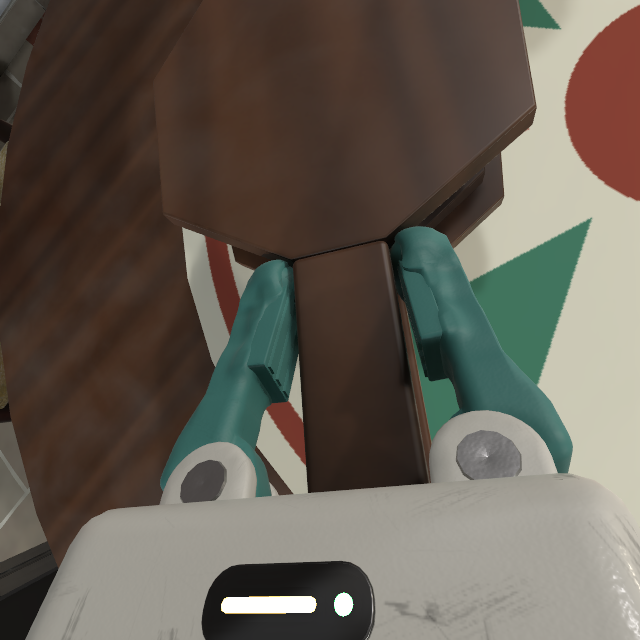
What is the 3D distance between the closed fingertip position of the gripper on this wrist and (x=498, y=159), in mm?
91

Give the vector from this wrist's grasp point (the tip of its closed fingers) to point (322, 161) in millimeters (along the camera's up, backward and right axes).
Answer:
(36, -2, -8)

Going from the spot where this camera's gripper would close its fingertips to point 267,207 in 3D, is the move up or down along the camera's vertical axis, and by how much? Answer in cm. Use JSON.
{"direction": "up", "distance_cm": 2.2}

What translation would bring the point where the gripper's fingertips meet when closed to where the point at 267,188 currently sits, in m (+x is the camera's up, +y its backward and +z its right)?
(0.029, -0.005, -0.026)

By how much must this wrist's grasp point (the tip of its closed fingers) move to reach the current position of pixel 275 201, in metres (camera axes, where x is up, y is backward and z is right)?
(0.024, -0.002, -0.023)

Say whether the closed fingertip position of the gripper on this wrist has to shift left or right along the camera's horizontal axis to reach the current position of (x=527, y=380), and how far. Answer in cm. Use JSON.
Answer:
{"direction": "right", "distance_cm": 2.8}

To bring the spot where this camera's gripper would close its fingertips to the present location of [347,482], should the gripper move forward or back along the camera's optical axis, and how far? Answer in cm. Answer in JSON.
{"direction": "back", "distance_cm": 3.2}

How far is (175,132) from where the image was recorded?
150 millimetres

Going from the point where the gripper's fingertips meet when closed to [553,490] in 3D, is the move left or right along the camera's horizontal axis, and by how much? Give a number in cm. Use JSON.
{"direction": "right", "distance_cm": 1.6}

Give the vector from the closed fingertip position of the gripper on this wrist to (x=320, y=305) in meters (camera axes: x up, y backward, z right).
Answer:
(-0.009, 0.015, -0.009)

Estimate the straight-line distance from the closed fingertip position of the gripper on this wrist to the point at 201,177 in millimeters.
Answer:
63

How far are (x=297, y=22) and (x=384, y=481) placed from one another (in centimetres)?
16.3

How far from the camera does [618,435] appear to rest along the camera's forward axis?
191mm

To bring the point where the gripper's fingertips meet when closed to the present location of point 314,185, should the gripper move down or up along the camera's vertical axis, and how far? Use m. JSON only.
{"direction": "up", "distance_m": 0.028}

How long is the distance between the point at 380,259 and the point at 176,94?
11.6cm

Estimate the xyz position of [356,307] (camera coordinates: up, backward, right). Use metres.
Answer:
(0.003, -0.104, 0.010)

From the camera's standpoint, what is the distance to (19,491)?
122.8cm

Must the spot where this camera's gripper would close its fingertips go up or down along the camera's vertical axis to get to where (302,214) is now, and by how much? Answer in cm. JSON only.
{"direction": "up", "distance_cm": 1.8}

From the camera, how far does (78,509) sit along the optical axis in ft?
0.882

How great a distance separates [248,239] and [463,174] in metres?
0.065
